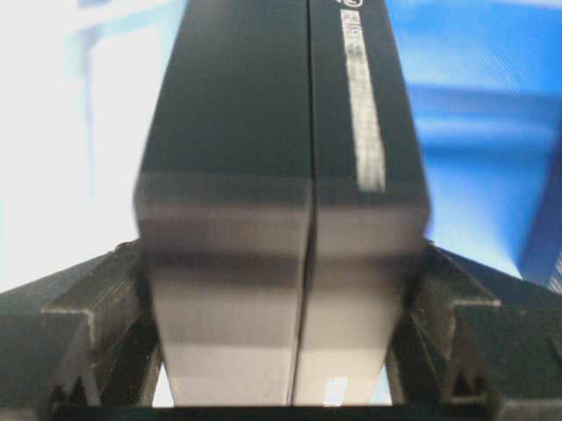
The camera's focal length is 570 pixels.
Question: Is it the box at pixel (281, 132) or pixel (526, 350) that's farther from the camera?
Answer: box at pixel (281, 132)

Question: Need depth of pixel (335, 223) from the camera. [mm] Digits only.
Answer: 103

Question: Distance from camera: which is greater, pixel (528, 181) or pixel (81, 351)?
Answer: pixel (528, 181)

